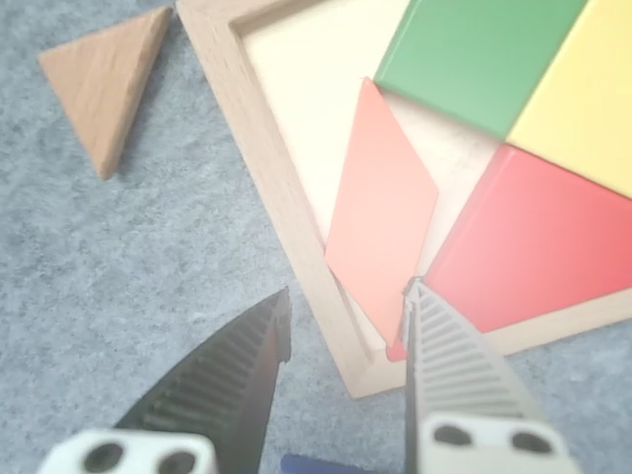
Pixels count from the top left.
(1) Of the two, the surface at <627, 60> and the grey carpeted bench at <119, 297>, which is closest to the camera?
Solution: the surface at <627, 60>
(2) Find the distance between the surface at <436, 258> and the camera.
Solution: 4.9 inches
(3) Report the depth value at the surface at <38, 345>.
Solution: 5.7 inches
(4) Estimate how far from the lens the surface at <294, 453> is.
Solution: 6.1 inches
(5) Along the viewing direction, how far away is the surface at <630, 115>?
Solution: 4.1 inches
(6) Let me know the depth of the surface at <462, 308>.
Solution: 4.9 inches
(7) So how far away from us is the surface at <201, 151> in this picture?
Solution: 4.8 inches
